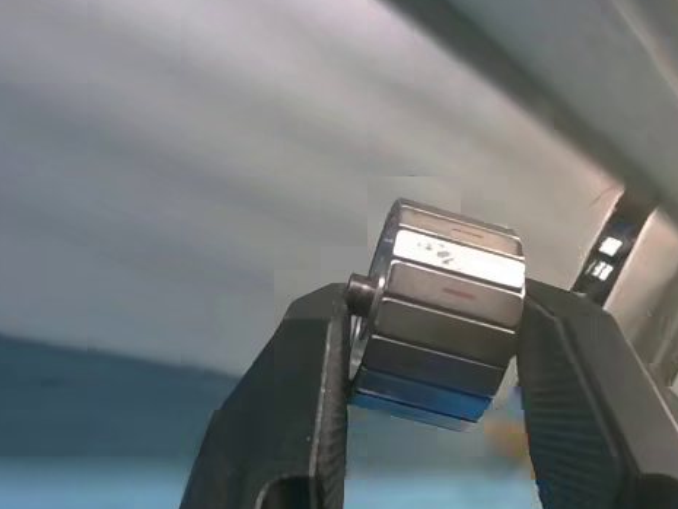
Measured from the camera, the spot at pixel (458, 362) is 8.9 centimeters away.
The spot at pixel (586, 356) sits 7.0 centimeters from the camera.
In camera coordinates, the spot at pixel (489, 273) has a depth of 9.1 centimeters.
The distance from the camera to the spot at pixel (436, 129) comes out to 59.9 centimeters.
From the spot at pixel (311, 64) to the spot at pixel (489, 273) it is 45.3 centimeters.
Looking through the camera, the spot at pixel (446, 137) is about 61.1 centimeters away.
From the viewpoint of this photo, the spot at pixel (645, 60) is 44.7 centimeters away.
